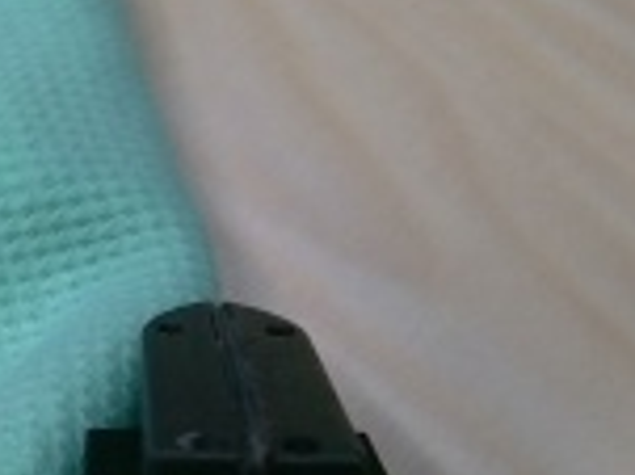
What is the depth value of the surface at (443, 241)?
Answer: 142 mm.
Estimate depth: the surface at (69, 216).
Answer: 114 mm.
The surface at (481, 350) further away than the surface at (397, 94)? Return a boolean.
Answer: False
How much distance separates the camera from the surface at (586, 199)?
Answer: 148 mm.
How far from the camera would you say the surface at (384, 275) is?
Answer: 138 mm.
